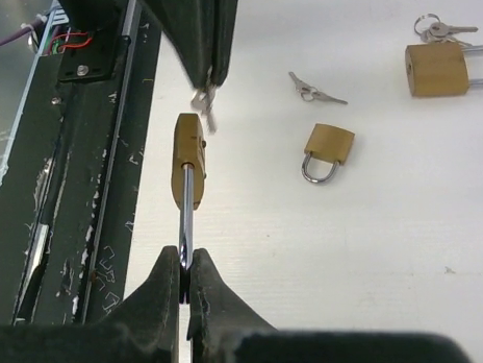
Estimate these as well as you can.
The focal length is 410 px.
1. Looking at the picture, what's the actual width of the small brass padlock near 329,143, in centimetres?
3.7 cm
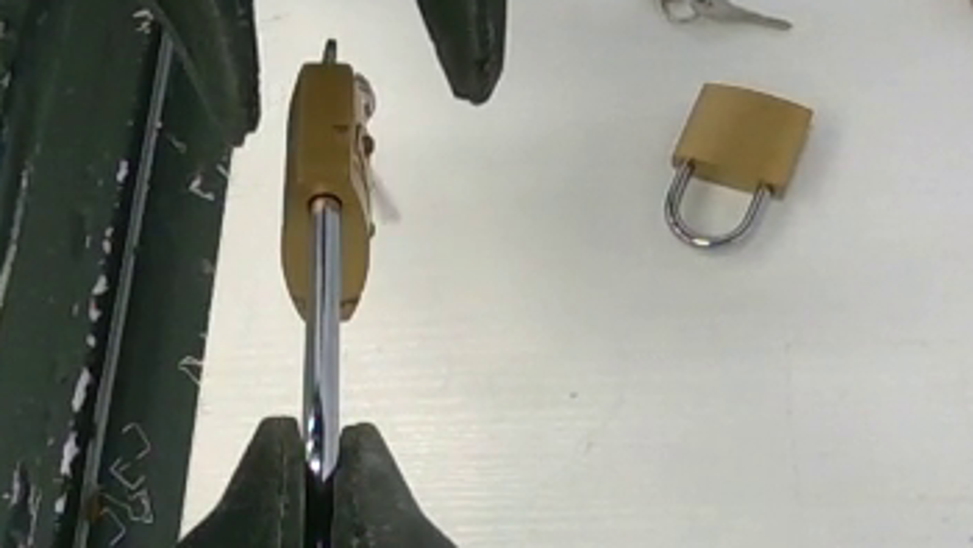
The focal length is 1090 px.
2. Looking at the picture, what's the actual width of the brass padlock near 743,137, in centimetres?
3.6 cm
